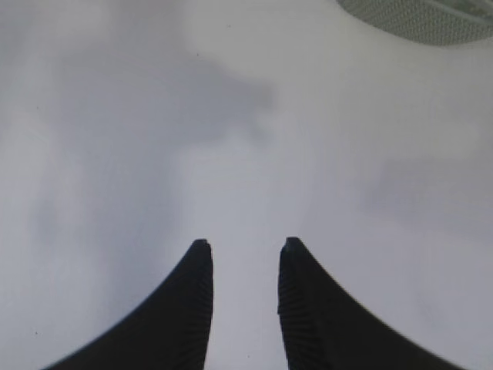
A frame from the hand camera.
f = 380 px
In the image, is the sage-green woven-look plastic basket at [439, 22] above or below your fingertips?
above
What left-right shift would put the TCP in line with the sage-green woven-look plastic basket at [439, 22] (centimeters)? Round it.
15 to the right
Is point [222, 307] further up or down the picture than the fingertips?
down
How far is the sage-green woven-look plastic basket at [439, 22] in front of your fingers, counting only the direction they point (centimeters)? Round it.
20
